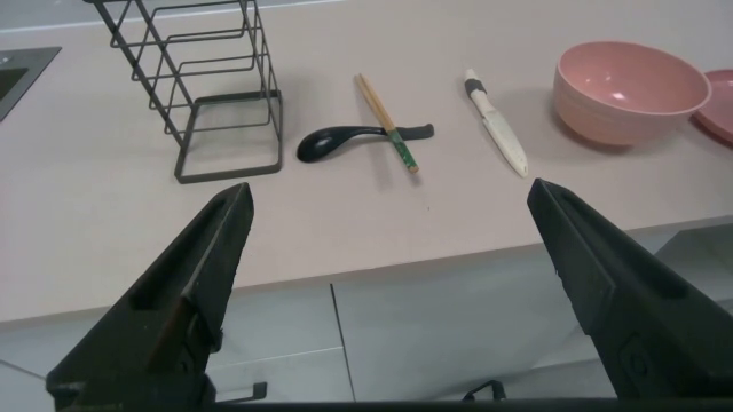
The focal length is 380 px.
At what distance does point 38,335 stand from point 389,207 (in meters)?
0.333

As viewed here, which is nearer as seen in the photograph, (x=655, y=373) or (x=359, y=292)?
(x=655, y=373)

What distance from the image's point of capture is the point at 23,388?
17.27 inches

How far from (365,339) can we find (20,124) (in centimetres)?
51.8

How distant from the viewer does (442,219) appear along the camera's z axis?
36.4cm

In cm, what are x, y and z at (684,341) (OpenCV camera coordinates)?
(5.7, 2.4, 6.6)

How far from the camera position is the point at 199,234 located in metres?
0.098

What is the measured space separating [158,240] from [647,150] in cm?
54.3

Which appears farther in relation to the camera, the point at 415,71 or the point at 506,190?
the point at 415,71

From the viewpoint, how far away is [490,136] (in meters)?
0.447

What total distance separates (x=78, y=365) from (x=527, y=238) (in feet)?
1.145

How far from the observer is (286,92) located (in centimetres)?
50.6

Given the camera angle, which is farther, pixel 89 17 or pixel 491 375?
pixel 491 375

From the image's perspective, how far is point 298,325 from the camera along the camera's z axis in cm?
42.2

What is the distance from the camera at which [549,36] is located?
63.0 centimetres

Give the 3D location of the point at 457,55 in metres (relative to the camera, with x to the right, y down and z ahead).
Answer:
(0.146, -0.239, 0.577)

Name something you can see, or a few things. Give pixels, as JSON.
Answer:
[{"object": "wire rack", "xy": [218, 69]}]

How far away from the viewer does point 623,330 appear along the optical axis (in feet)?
0.260
